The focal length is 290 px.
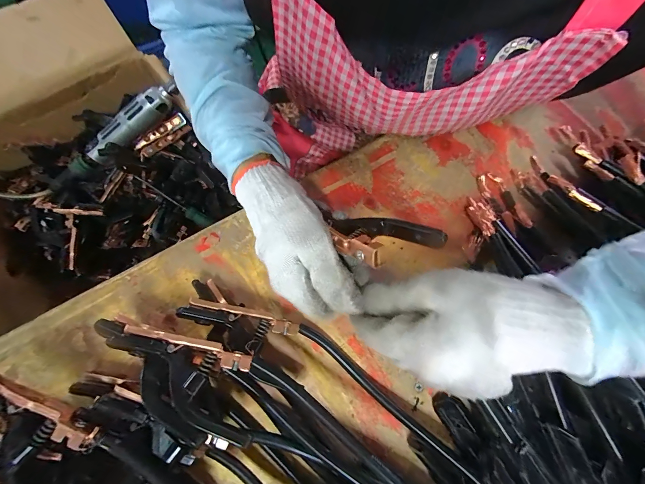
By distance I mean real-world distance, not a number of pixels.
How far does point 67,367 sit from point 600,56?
0.48m

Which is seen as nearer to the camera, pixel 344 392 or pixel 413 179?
pixel 344 392

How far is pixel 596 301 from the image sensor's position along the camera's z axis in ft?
0.48

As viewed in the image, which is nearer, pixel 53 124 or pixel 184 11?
pixel 184 11

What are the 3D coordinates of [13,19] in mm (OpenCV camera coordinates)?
(-464, -333, 428)

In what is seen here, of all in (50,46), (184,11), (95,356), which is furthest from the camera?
(50,46)

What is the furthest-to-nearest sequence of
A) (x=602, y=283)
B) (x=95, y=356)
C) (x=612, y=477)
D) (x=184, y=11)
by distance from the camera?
(x=95, y=356) → (x=184, y=11) → (x=612, y=477) → (x=602, y=283)

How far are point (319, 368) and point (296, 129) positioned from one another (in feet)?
0.98

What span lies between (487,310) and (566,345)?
3.9 cm

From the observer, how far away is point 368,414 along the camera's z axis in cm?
26.0

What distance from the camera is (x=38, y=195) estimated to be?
0.46 m

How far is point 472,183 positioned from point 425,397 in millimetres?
223

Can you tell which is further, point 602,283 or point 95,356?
point 95,356

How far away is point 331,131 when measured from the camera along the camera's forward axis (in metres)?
0.37

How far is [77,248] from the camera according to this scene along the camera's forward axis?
46.9 centimetres

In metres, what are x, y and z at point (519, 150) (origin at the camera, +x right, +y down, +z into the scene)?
(0.223, -0.104, 0.323)

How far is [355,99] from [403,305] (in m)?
0.17

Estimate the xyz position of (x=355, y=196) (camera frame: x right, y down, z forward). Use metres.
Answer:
(0.035, -0.048, 0.302)

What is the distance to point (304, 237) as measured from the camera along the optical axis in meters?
0.19

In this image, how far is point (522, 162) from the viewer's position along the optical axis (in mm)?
317

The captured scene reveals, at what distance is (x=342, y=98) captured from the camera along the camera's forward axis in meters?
0.24

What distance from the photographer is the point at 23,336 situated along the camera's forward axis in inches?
10.50

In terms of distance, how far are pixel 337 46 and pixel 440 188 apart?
0.17 meters
